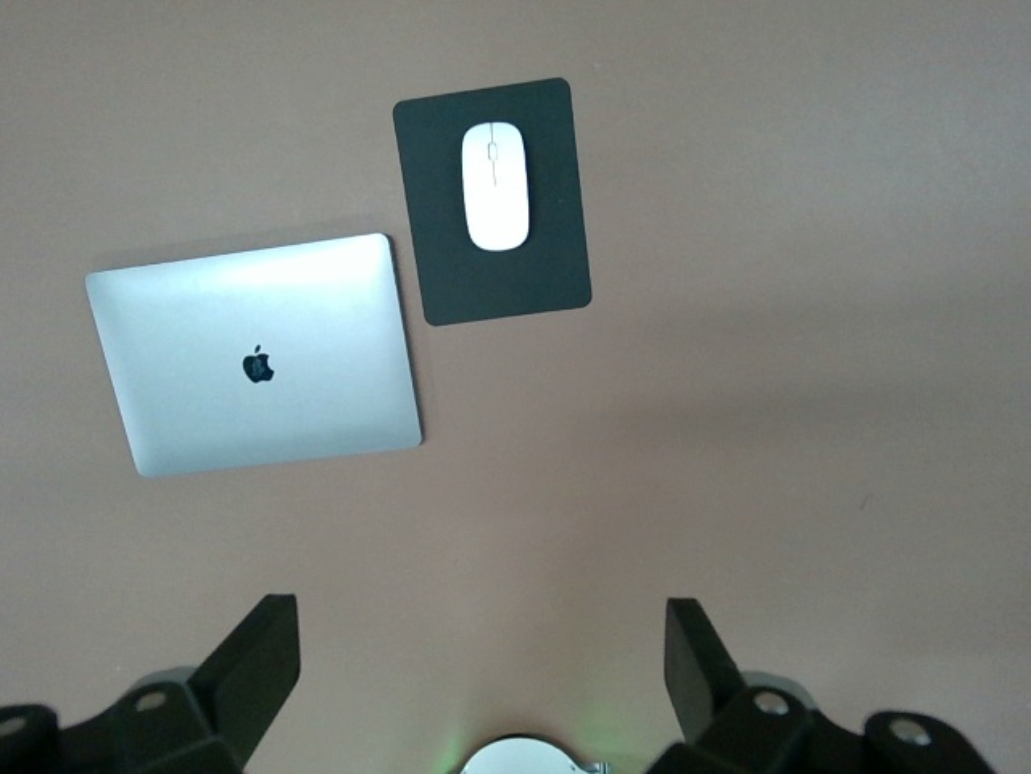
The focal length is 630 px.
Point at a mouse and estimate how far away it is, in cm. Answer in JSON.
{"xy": [495, 189], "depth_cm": 56.7}
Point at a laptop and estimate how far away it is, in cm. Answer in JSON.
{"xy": [260, 355], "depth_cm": 61.5}
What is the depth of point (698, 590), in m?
0.672
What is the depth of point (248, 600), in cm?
68.4
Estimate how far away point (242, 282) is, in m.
0.599
